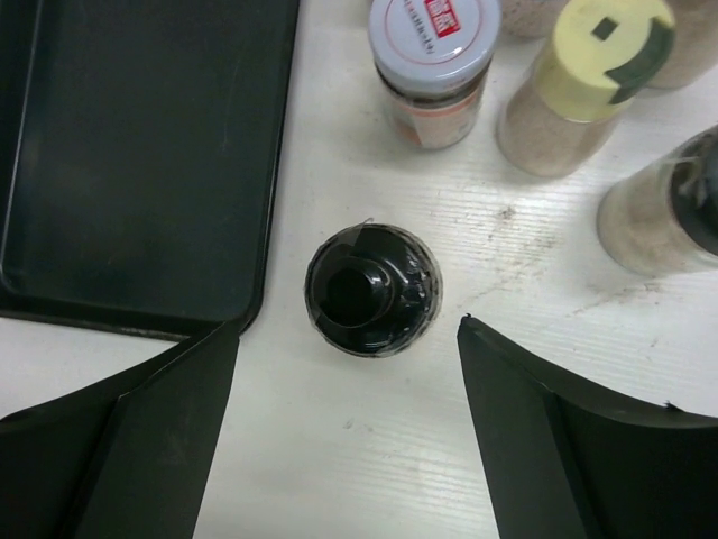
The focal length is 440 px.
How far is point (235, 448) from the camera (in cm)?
30.4
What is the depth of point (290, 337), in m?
0.303
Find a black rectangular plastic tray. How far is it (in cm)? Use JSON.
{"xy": [143, 106], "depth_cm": 33.1}
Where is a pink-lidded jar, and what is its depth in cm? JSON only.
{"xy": [432, 45], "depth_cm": 20.3}
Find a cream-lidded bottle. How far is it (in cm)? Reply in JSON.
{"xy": [607, 45], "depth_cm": 17.9}
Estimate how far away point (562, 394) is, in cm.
8.2
